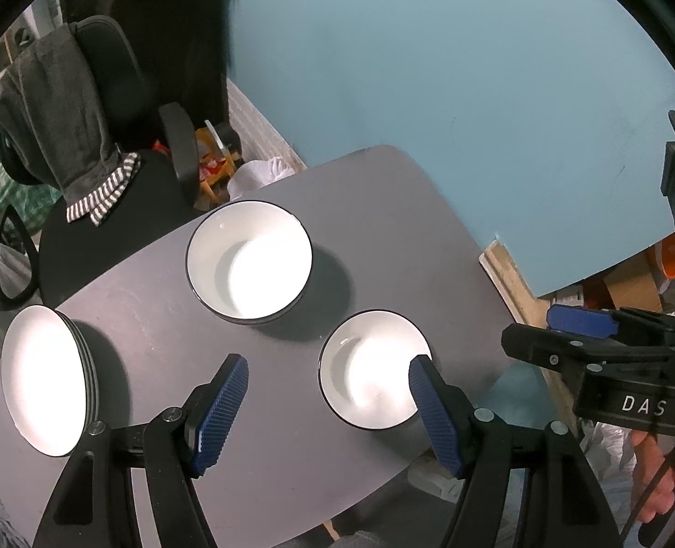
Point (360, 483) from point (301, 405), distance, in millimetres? 110 millimetres
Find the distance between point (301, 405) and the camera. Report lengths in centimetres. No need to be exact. 26 centimetres
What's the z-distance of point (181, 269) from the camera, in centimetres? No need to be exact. 28 centimetres
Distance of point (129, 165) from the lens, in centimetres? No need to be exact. 50 centimetres
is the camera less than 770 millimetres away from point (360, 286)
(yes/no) yes
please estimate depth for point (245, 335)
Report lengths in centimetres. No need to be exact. 27 centimetres
